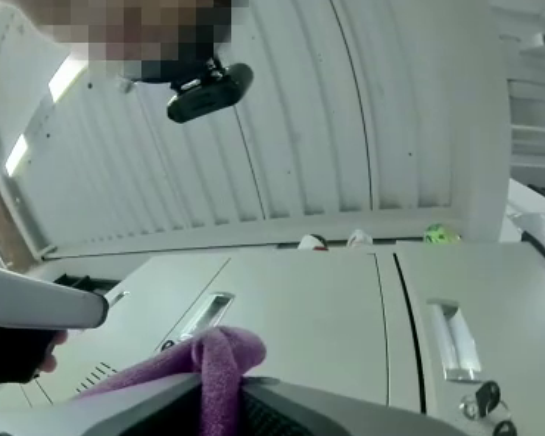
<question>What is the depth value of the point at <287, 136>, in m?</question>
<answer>1.40 m, roughly.</answer>
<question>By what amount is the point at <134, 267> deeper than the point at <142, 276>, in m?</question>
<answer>1.43 m, approximately.</answer>
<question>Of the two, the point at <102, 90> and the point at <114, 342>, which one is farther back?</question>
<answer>The point at <102, 90> is the farther one.</answer>
